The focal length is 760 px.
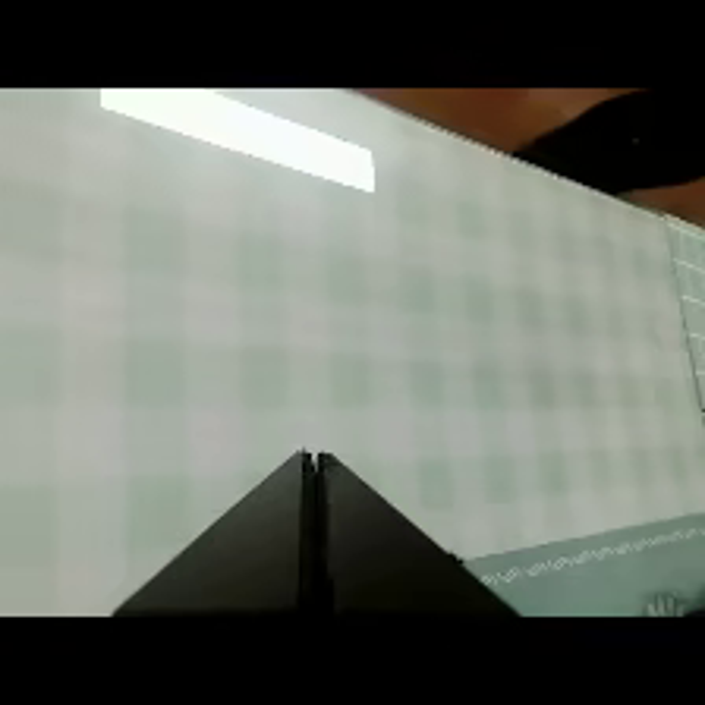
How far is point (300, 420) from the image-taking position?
19.39 inches

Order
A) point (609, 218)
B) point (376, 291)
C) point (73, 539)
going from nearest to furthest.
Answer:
point (73, 539), point (376, 291), point (609, 218)

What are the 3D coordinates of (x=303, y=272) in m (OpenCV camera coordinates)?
(-0.017, -0.063, 0.516)

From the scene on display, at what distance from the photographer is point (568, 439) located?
673 millimetres

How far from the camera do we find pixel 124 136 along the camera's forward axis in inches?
17.58

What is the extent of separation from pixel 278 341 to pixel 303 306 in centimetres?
3.4

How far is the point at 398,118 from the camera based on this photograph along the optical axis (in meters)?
0.613

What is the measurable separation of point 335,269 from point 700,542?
0.514 m

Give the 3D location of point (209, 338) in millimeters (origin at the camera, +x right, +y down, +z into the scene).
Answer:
(-72, -16, 459)

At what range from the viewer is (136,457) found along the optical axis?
0.417m

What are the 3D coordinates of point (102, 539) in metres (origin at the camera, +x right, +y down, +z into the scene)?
(-0.119, 0.092, 0.397)

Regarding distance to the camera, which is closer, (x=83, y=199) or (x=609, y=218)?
(x=83, y=199)

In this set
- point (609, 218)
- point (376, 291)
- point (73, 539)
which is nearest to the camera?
point (73, 539)

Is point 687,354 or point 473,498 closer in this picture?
point 473,498

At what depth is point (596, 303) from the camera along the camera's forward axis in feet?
2.453

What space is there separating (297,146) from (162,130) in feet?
0.353

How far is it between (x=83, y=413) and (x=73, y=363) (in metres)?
0.027

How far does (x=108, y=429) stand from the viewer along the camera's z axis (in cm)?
40.9

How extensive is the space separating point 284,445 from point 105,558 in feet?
0.436

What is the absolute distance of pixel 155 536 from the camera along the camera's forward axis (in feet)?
1.365

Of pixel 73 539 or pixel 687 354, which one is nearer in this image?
pixel 73 539

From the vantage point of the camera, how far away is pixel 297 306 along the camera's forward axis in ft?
1.663

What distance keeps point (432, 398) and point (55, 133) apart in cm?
31.9
